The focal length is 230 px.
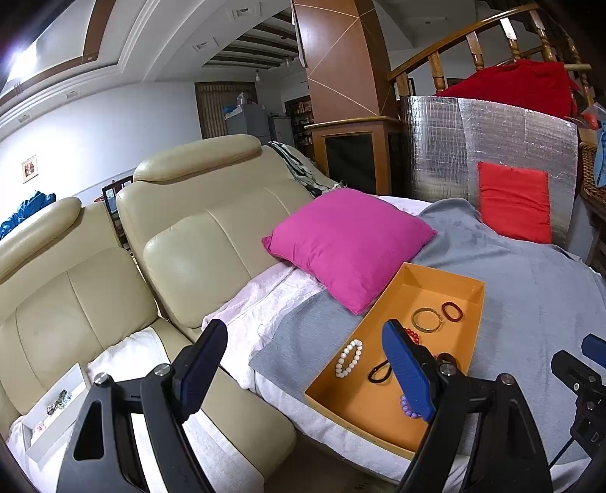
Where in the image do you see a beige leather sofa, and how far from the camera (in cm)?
[212,243], 61.6 cm

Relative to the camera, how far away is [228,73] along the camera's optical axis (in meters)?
3.541

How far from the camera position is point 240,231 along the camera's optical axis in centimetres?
67.0

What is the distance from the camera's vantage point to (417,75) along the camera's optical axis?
2837 millimetres

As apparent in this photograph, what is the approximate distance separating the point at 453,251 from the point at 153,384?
76.6 cm

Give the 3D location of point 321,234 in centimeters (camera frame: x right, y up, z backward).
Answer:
(4.6, 6.4, -57.1)

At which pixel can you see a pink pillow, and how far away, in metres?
(349,247), 0.524 metres

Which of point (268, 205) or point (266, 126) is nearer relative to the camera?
point (268, 205)

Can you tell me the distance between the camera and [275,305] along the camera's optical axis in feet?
1.816

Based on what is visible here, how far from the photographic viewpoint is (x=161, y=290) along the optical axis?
554 millimetres

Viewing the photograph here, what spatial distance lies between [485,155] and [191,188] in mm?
1304

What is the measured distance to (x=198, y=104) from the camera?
3445 millimetres

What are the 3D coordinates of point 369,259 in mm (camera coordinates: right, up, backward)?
(146, 0, -500)

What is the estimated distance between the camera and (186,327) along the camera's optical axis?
1.964 feet

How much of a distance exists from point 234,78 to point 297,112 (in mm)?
1682

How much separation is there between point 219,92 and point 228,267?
4887mm

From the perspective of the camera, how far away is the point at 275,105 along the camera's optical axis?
4.687 meters

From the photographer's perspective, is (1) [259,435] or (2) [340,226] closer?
(1) [259,435]

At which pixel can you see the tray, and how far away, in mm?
(436,292), 468 mm

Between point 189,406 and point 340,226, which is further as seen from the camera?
point 340,226
